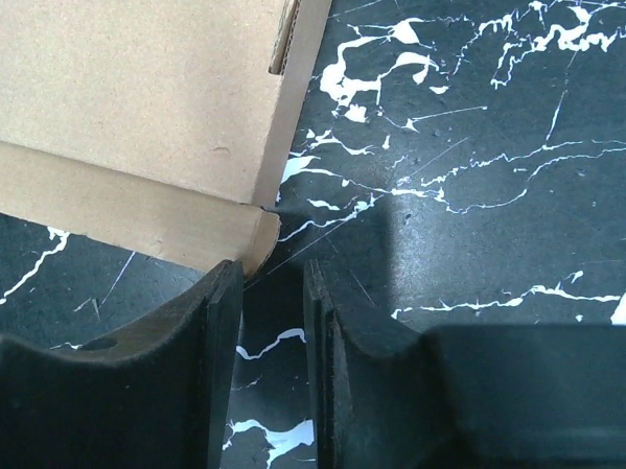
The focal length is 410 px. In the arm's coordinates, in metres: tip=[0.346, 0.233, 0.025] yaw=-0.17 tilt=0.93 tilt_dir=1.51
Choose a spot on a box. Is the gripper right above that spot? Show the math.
Box: at (124, 72)
Spot straight below the gripper: (273, 267)
Error right in the picture ≈ -0.041 m
Error up in the picture ≈ 0.064 m
Picture right, in the arm's axes = (cos(yaw), sin(yaw)) = (cos(-0.17), sin(-0.17)) = (0.986, -0.169)
Picture up, in the arm's axes = (-sin(yaw), cos(yaw)) = (0.169, 0.986)
Move = error right × picture right + error up × picture up = -0.041 × (0.986, -0.169) + 0.064 × (0.169, 0.986) = (-0.030, 0.070) m
Target = tip + move = (0.346, 0.233) + (-0.030, 0.070) = (0.316, 0.303) m
Distance to move = √((-0.030)² + 0.070²) = 0.076 m
Lined up (within 0.02 m)? 0.076 ≥ 0.02, so no
